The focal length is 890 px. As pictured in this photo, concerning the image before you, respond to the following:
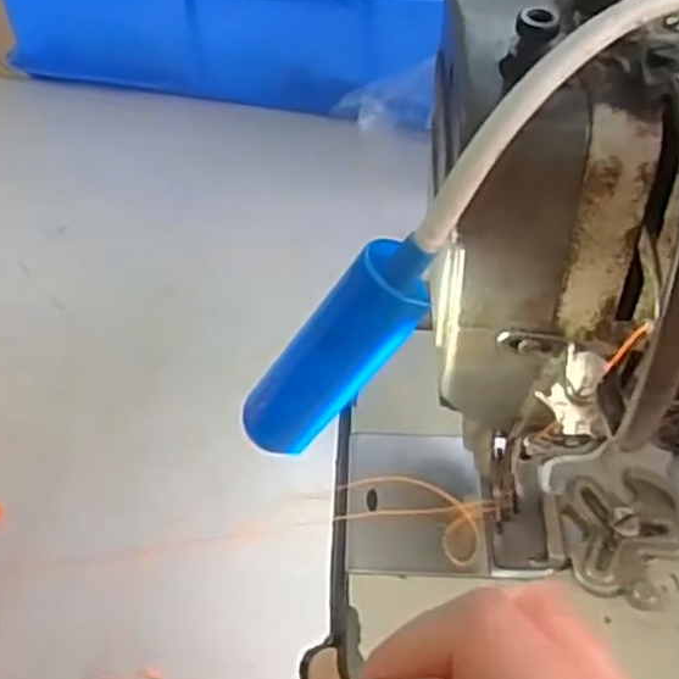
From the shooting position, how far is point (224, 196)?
0.501 metres

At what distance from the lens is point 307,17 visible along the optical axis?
51.5cm

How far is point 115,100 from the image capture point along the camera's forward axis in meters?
0.575

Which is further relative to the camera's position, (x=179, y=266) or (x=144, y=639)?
(x=179, y=266)

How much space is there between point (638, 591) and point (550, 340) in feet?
0.503

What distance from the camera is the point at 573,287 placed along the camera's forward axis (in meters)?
0.225

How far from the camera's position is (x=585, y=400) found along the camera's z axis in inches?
9.28

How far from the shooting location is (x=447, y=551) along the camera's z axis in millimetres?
363

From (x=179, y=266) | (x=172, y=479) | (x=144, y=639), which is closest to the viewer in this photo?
(x=144, y=639)

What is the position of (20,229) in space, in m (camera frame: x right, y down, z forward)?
(-0.179, -0.062, 0.493)

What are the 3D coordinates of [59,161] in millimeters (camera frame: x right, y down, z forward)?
(-172, -109, 533)

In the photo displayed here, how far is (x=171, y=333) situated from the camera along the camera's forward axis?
0.435m

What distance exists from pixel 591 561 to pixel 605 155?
0.207m

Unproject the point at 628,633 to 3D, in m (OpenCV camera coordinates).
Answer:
(0.107, 0.107, 0.343)

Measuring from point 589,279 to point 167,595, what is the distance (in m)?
0.214

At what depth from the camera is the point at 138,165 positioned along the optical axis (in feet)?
1.738

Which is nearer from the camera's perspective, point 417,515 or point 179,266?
point 417,515

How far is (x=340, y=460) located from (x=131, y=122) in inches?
11.37

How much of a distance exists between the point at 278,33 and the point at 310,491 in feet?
0.947

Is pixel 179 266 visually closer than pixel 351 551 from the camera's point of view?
No

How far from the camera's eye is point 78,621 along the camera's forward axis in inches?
13.63

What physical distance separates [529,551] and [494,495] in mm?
26

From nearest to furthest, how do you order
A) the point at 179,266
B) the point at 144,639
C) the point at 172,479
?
the point at 144,639 < the point at 172,479 < the point at 179,266
